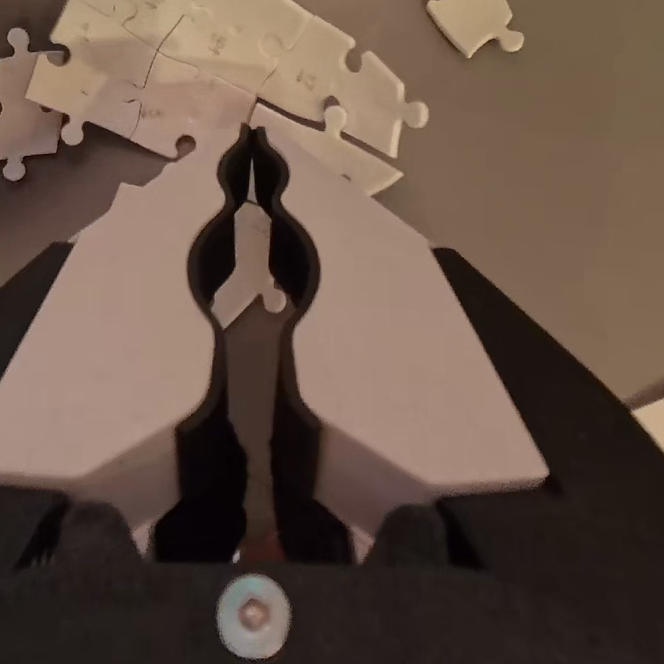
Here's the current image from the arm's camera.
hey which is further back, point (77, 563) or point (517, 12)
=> Point (517, 12).
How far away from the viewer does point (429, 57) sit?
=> About 6.1 inches.
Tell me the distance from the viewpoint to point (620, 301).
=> About 6.4 inches.
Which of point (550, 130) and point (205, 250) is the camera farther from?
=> Point (550, 130).
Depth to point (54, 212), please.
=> About 6.1 inches.
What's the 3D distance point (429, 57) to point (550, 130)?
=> About 1.4 inches.
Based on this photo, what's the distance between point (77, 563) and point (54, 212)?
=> About 4.9 inches.
